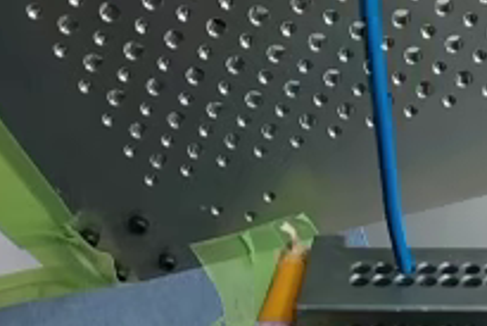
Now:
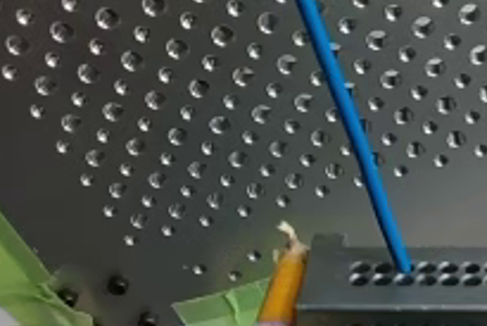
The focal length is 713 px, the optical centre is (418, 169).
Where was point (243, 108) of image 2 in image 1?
[258, 47]
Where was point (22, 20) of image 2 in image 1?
out of view
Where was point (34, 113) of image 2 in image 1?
[57, 52]
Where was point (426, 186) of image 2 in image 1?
[435, 128]
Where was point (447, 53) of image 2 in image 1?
out of view
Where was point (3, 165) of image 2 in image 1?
[27, 104]
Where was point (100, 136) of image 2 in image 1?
[121, 76]
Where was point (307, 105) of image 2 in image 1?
[319, 45]
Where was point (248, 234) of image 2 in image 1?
[263, 175]
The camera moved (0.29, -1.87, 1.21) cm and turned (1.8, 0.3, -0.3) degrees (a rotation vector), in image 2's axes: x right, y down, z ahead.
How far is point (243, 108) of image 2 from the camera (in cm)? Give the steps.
In image 1: (258, 47)
Lens distortion: small
Without the rotation = (258, 47) rotated by (-1.8, -0.3, 0.3) degrees = (255, 69)
Disparity in y = 69 − 108 = -39 px
Pixels from centre = 69 − 169 = -100 px
Depth = (focal length × move down − pixels from centre × move ahead) ÷ disparity = (713 × (-1.87) − (-100) × 1.21) ÷ (-39) = (-1333.31 − (-121)) ÷ (-39) = -1212.31 ÷ (-39) = 31.1 cm
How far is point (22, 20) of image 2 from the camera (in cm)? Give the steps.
In image 1: out of view, so can't triangulate
Estimated depth ≈ 28.7 cm
